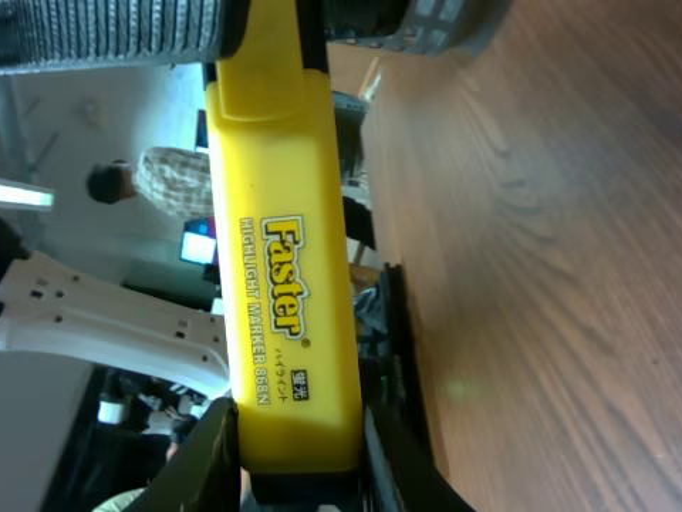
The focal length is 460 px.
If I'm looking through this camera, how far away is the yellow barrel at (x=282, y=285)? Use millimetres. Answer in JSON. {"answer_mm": 81}
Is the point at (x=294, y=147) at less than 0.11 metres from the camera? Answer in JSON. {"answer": true}
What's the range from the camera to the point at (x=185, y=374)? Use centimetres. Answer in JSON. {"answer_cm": 34.2}
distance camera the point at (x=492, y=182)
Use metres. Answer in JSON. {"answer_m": 0.384}
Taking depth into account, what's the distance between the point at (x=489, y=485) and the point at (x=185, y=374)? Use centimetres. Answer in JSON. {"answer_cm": 22.8}
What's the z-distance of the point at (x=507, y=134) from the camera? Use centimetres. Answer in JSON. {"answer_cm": 37.4}
